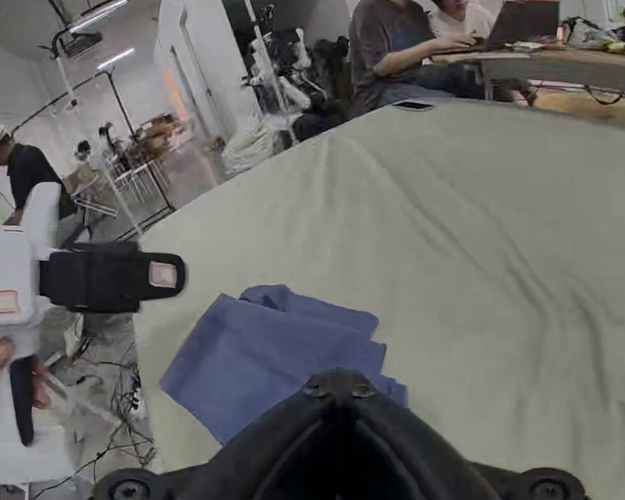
The range from the camera to the point at (246, 157) is 314 cm.
The range from the camera to the point at (458, 216) is 37 cm.
The range from the camera to the point at (464, 238) is 33 cm.
The range from the camera to the point at (280, 74) is 263 cm.
The range from the camera to the point at (259, 379) is 25 cm.
